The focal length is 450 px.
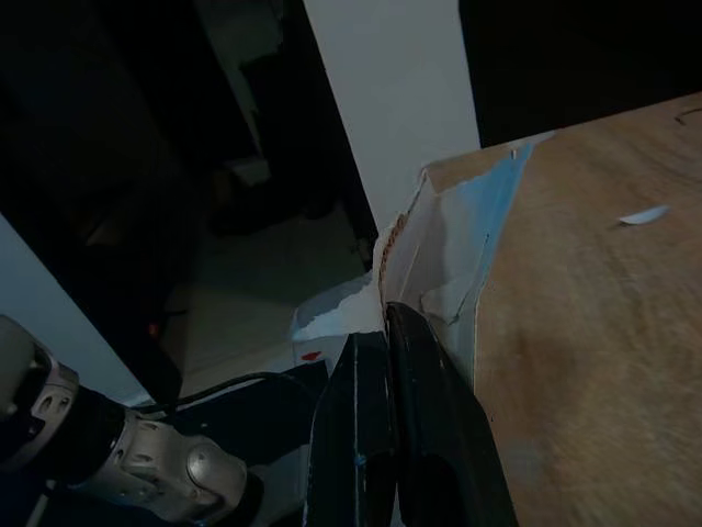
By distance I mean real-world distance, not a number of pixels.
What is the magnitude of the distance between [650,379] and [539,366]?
0.063m

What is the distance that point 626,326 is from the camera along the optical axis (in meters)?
0.305

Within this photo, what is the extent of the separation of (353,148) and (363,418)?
85.3cm

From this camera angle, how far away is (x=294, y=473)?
1.242 feet

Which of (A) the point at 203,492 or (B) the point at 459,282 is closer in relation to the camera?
(B) the point at 459,282

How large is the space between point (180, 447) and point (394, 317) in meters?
0.279

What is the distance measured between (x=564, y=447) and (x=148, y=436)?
25.7cm

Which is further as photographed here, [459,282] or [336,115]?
[336,115]

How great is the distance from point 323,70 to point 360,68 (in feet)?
0.229

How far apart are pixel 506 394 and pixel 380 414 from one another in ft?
0.782

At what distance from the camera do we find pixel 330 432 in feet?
0.231

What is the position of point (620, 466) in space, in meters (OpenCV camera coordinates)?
(0.140, 0.107, 0.229)

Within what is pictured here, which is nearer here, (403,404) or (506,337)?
(403,404)

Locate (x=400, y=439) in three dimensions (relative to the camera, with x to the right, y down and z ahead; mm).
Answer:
(8, 29, 70)

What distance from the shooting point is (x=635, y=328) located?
30.1 centimetres

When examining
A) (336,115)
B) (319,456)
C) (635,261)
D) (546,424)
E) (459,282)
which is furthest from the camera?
(336,115)

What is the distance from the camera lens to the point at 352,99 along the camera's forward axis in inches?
33.49

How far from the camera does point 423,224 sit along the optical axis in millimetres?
127

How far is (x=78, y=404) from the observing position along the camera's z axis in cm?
26.5

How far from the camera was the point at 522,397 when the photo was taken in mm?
278

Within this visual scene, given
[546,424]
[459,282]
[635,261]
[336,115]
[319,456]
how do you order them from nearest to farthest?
[319,456] < [459,282] < [546,424] < [635,261] < [336,115]

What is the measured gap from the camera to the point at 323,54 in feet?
2.668

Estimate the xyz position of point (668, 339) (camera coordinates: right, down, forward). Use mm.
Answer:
(207, 53, 288)
